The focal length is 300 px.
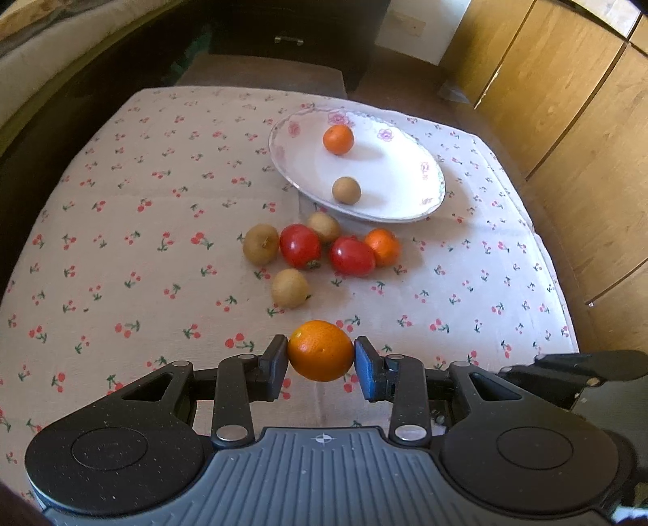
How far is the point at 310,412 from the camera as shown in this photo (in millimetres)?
182

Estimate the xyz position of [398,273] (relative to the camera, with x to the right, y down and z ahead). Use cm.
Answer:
(6.4, -0.2, 25.7)

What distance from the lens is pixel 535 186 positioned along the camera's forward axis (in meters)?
0.697

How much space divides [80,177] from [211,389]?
27.5 cm

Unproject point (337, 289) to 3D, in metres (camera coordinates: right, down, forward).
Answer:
(0.011, 0.010, 0.234)

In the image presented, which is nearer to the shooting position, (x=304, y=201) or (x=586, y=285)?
(x=304, y=201)

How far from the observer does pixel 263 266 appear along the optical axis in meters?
0.228

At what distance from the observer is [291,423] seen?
0.176 m

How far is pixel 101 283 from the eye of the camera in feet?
0.601

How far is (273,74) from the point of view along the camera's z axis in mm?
416

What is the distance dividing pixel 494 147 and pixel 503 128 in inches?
3.06

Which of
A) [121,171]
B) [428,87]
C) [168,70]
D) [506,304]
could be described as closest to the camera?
[121,171]

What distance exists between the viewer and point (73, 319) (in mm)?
163

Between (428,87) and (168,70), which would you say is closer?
(168,70)

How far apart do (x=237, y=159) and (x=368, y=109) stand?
0.225m

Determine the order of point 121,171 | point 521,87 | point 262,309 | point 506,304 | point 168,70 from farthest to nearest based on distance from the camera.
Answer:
point 521,87 > point 168,70 > point 506,304 > point 121,171 > point 262,309

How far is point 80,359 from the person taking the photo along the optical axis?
153mm

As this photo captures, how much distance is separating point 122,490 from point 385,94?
4.033 ft

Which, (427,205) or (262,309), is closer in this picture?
(262,309)

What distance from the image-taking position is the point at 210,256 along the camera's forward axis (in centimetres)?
22.1

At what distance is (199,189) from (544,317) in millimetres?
381

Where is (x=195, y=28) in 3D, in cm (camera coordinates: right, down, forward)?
(-34.3, -66.3, 55.9)

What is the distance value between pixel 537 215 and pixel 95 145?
0.973 m
